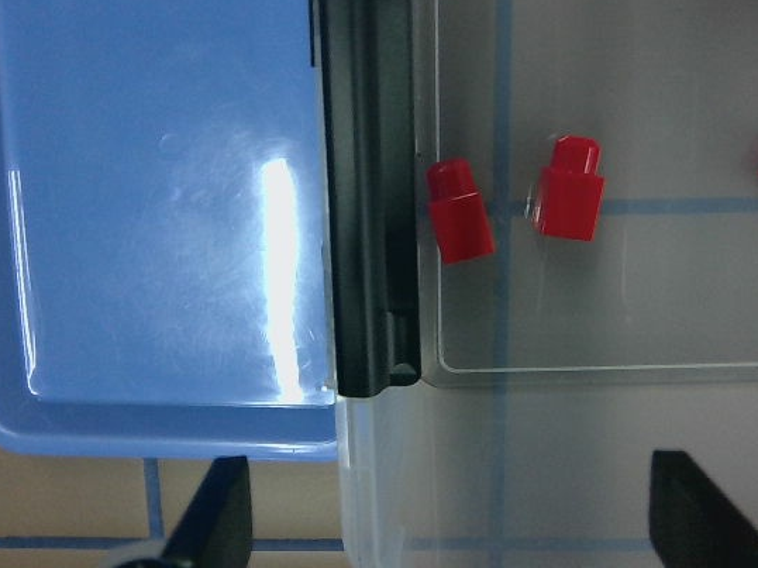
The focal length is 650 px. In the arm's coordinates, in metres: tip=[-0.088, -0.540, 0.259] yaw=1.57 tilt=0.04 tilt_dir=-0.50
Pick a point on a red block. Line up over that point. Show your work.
Red block: at (458, 216)
Where the gripper would land: (425, 261)
Error right in the picture ≈ 0.019 m
Error up in the picture ≈ 0.033 m
Picture right, in the arm's axes = (cos(yaw), sin(yaw)) = (cos(1.57), sin(1.57)) = (0.001, 1.000)
Picture up, in the arm's axes = (-sin(yaw), cos(yaw)) = (-1.000, 0.001)
Move = error right × picture right + error up × picture up = 0.019 × (0.001, 1.000) + 0.033 × (-1.000, 0.001) = (-0.033, 0.019) m
Goal = tip + move = (-0.088, -0.540) + (-0.033, 0.019) = (-0.121, -0.521) m
Distance to move = √((-0.033)² + 0.019²) = 0.038 m
Lined up before moving (within 0.02 m)? 0.038 ≥ 0.02, so no
